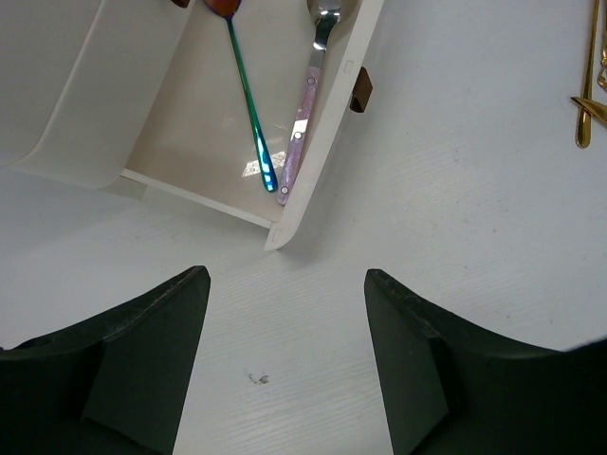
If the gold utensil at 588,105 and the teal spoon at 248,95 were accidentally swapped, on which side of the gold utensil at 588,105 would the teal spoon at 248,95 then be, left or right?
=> Right
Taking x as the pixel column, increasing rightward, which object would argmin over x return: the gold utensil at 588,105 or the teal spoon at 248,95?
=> The teal spoon
